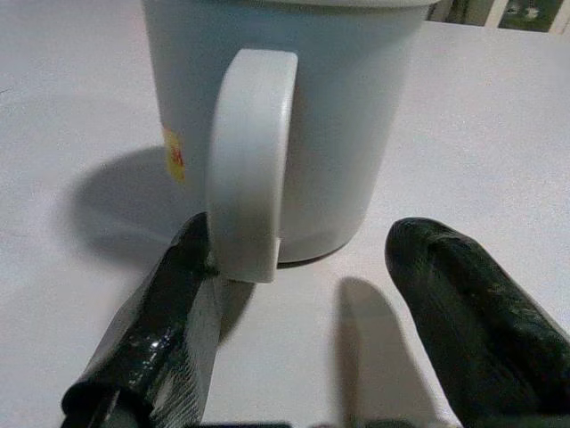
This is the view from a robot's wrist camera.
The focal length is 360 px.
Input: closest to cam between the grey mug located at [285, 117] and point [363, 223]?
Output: The grey mug located at [285, 117].
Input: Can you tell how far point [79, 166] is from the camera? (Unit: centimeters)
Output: 16.4 cm.
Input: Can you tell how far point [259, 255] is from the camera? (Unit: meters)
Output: 0.071 m.
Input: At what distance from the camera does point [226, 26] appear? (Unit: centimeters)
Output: 7.5 cm.
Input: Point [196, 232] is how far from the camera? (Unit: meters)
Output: 0.078 m.
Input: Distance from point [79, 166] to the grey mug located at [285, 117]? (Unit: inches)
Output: 5.4 in.
